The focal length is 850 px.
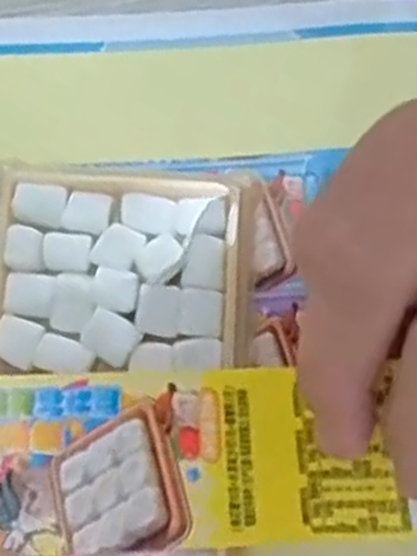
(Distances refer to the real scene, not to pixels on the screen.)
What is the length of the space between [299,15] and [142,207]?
82 mm

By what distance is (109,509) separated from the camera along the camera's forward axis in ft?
0.64

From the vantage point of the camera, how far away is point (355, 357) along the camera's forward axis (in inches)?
6.82

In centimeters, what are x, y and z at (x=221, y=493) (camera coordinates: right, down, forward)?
(0.3, 4.7, 20.0)

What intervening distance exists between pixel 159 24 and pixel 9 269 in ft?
0.30

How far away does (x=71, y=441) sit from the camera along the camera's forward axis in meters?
0.20

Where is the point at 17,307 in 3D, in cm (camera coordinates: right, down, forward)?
(-5.4, 0.8, 24.3)

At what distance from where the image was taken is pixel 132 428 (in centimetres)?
19.9

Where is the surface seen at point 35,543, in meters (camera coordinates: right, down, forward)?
(-0.037, 0.055, 0.191)

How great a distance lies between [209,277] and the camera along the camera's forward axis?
9.62 inches

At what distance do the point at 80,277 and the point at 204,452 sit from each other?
0.07m

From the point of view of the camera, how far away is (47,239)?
0.24 meters

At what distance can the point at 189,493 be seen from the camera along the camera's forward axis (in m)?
0.20

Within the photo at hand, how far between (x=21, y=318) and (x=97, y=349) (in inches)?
0.93

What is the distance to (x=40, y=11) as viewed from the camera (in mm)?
265

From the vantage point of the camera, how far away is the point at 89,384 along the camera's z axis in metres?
0.20
